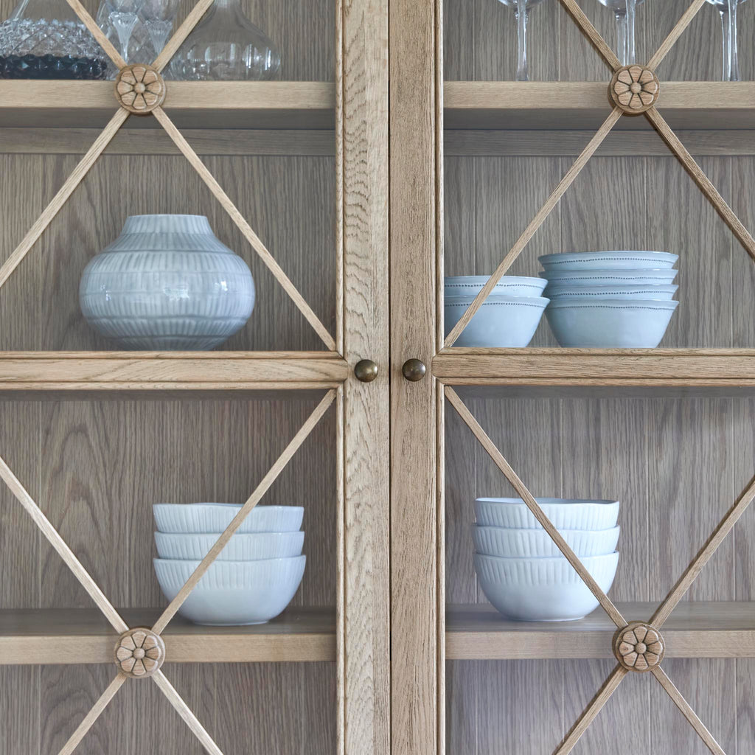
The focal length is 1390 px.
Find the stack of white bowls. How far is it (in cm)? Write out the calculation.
Pixel: (236, 567)
Edges: (157, 551), (304, 571)
Size in the image = √((304 - 157)² + (571 - 551)²) = 148 px
True size ≈ 15.7 cm
Distance = focal length · true size / size in the image = 1390 · 15.7 / 148 = 147.5 cm
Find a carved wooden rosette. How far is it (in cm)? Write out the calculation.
Pixel: (139, 653)
Edges: (123, 672), (155, 633)
Size in the image = √((155 - 123)² + (672 - 633)²) = 50 px
True size ≈ 5.3 cm
Distance = focal length · true size / size in the image = 1390 · 5.3 / 50 = 147.3 cm
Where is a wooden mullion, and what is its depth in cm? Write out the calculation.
Pixel: (245, 227)
Edges: (156, 107), (333, 349)
Size in the image = √((333 - 156)² + (349 - 107)²) = 300 px
True size ≈ 32.0 cm
Distance = focal length · true size / size in the image = 1390 · 32.0 / 300 = 148.3 cm
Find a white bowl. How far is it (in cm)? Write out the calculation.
Pixel: (232, 589)
Edges: (163, 590), (297, 588)
Size in the image = √((297 - 163)² + (590 - 588)²) = 134 px
True size ≈ 14.3 cm
Distance = focal length · true size / size in the image = 1390 · 14.3 / 134 = 148.3 cm
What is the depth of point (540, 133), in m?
1.492
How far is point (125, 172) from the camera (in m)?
1.480
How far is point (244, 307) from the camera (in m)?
1.484
